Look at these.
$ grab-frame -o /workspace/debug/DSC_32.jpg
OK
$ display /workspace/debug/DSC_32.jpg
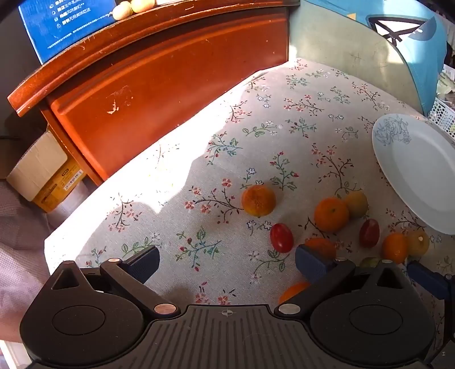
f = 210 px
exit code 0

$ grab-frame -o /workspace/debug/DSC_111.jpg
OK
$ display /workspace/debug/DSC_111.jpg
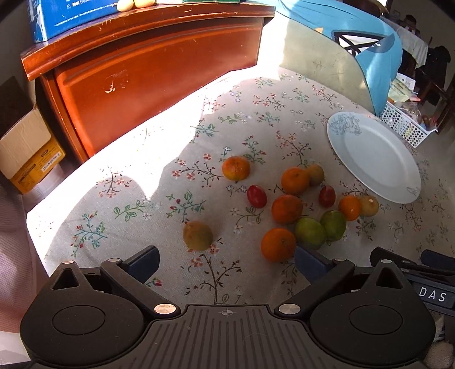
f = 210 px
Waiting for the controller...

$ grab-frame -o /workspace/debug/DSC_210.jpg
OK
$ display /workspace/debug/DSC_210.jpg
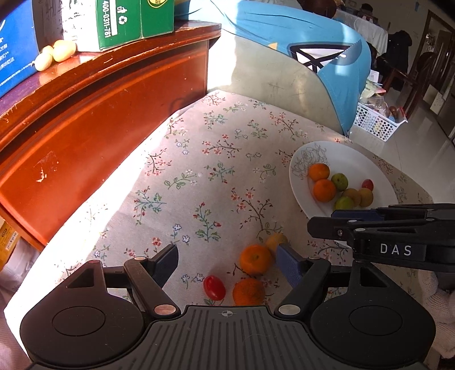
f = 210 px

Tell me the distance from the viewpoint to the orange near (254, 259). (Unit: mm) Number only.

206

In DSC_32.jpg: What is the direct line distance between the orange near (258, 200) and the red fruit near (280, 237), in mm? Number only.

38

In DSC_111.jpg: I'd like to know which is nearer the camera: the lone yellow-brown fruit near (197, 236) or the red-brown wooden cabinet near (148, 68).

lone yellow-brown fruit

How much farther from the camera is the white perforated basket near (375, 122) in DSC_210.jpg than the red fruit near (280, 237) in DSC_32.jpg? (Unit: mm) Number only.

822

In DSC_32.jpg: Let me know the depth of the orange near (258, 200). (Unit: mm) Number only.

183

